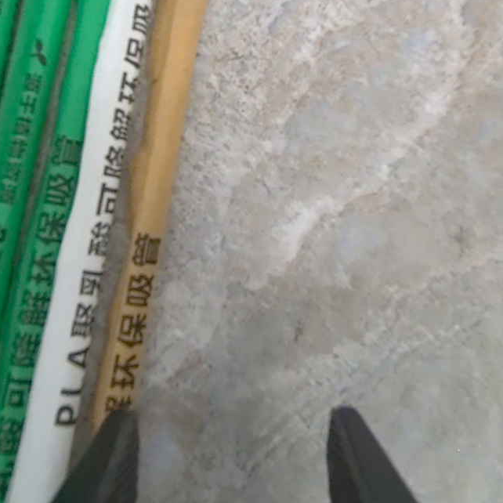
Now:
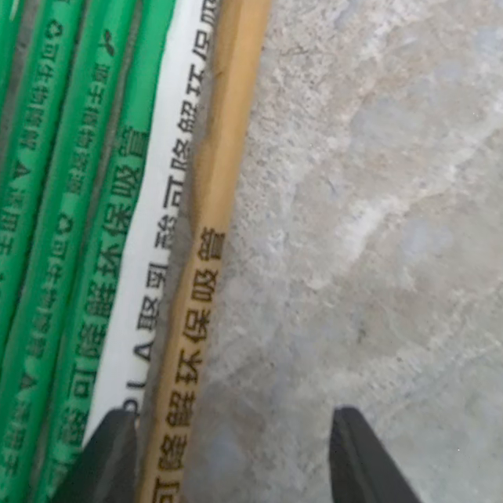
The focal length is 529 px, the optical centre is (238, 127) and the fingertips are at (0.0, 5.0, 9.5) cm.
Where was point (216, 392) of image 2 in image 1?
[155, 395]
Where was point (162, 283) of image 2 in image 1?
[97, 289]
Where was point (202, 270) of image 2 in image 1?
[137, 275]
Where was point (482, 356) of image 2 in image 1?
[416, 349]
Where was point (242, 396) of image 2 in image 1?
[181, 399]
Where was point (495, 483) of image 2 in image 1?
[430, 472]
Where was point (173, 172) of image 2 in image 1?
[106, 180]
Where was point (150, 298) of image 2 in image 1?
[83, 305]
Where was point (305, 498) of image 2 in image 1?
[244, 496]
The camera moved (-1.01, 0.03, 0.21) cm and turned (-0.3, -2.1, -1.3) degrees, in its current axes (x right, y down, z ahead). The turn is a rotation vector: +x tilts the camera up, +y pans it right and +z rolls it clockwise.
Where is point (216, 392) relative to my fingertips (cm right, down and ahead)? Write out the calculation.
Same point in image 1: (155, 395)
Lens distortion: small
Without the rotation = (155, 395) rotated by (0.3, 2.1, 1.3) degrees = (169, 388)
Shift in x = 169 - 216 = -47 px
Pixels from centre = 169 - 238 = -69 px
Depth = (focal length * move right - pixels from centre * move ahead) / shift = (529 * (-1.01) - (-69) * 0.21) / (-47) = (-534.29 - (-14.49)) / (-47) = -519.8 / (-47) = 11.1 cm
Right of the camera ~ -0.5 cm
Down from the camera ~ 5.2 cm
Offset = (right, down, depth) - fingertips = (-0.5, 5.2, 11.1) - (0.0, 5.0, 9.5) = (-0.5, 0.2, 1.6) cm
Would closing now pinch that exact spot? maybe
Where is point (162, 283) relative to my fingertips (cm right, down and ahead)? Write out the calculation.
Same point in image 1: (97, 289)
Lens distortion: small
Without the rotation = (97, 289) rotated by (0.3, 2.1, 1.3) degrees = (114, 282)
Shift in x = 114 - 162 = -48 px
Pixels from centre = 114 - 238 = -124 px
Depth = (focal length * move right - pixels from centre * move ahead) / shift = (529 * (-1.01) - (-124) * 0.21) / (-48) = (-534.29 - (-26.04)) / (-48) = -508.25 / (-48) = 10.6 cm
Right of the camera ~ -1.5 cm
Down from the camera ~ 2.9 cm
Offset = (right, down, depth) - fingertips = (-1.5, 2.9, 10.6) - (0.0, 5.0, 9.5) = (-1.5, -2.1, 1.1) cm
Would closing now pinch that exact spot? no
